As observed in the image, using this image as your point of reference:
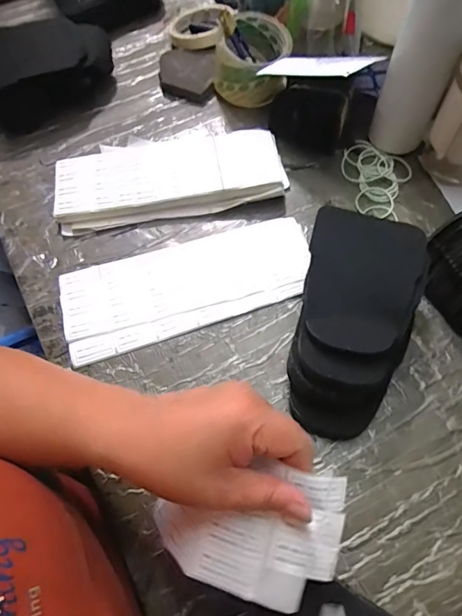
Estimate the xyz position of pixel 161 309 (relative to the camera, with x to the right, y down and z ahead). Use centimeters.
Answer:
(-7.2, 0.2, 46.3)

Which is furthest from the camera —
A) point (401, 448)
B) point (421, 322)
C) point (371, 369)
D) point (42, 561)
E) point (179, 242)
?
point (179, 242)

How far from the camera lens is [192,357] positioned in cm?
44.6

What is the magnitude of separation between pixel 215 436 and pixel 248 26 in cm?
52.4

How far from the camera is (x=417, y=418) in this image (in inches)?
16.20

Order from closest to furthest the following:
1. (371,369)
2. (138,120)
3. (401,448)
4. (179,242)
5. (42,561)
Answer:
(42,561)
(371,369)
(401,448)
(179,242)
(138,120)

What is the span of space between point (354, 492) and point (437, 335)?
17.5 centimetres

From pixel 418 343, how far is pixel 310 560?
0.248 meters

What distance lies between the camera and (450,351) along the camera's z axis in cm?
43.8

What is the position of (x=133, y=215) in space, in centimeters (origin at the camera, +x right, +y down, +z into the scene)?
(-11.0, -10.4, 50.9)

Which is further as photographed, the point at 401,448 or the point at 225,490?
the point at 401,448

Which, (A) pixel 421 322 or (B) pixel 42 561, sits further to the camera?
(A) pixel 421 322

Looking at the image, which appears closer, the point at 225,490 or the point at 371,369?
the point at 225,490

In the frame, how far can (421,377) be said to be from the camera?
427 millimetres

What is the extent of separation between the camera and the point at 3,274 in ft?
2.755

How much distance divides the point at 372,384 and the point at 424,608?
175 millimetres

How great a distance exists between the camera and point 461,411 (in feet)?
1.351

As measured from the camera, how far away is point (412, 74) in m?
0.468

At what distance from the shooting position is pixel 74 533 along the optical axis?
0.289 meters

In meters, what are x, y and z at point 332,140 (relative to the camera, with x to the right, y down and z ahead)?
(0.122, -0.201, 0.540)

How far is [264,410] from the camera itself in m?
0.253

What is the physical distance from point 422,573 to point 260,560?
0.565ft

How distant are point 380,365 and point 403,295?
0.069 metres
